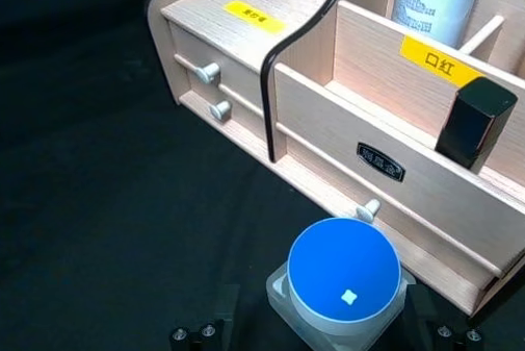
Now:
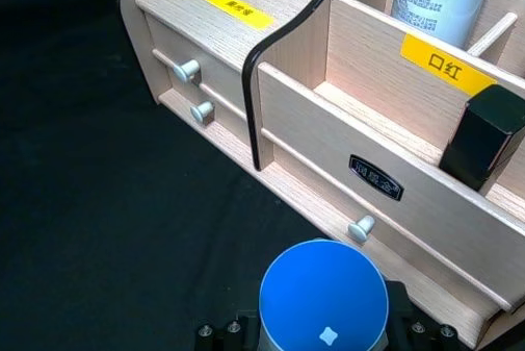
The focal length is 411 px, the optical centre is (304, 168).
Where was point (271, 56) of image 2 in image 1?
[286, 57]
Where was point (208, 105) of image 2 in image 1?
[226, 104]
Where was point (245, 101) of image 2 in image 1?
[263, 98]
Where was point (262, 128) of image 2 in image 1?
[277, 123]
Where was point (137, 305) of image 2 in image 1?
[168, 282]
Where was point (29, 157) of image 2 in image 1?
[63, 154]
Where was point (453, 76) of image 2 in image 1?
[447, 72]
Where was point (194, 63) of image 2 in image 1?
[215, 65]
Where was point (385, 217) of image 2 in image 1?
[389, 198]
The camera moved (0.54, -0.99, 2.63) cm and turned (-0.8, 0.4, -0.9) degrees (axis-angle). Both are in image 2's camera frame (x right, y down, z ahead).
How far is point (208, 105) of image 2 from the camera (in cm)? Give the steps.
In image 1: (226, 104)
Lens distortion: small
Without the rotation = (226, 104) rotated by (0.8, -0.4, 0.9) degrees = (224, 97)
Shift in x = 224 - 208 = 16 px
Pixels from centre = 224 - 304 = -80 px
Depth = (focal length * move right - pixels from centre * move ahead) / shift = (411 * 0.54 - (-80) * 2.63) / 16 = (221.94 - (-210.4)) / 16 = 432.34 / 16 = 27.0 cm
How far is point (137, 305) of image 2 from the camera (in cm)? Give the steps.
In image 1: (168, 282)
Lens distortion: small
Without the rotation = (168, 282) rotated by (0.8, -0.4, 0.9) degrees = (164, 274)
Shift in y = 274 - 305 = -31 px
Pixels from centre = 274 - 168 = 106 px
Depth = (focal length * move down - pixels from centre * move ahead) / shift = (411 * (-0.99) - 106 * 2.63) / (-31) = (-406.89 - 278.78) / (-31) = -685.67 / (-31) = 22.1 cm
